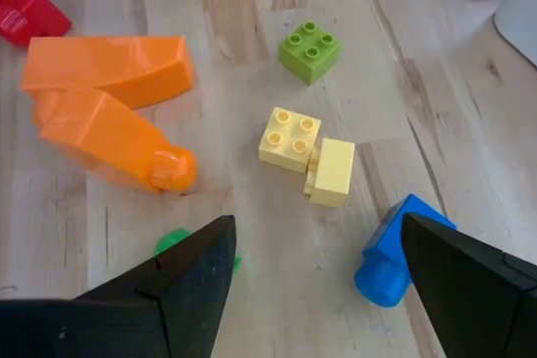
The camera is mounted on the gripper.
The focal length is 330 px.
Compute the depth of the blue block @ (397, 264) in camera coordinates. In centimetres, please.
The estimated depth of the blue block @ (397, 264) from the camera is 16.7 centimetres.

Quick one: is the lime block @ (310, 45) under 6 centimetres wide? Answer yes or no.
Yes.

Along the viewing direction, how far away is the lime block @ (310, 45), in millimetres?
Looking through the camera, the lime block @ (310, 45) is about 227 millimetres away.

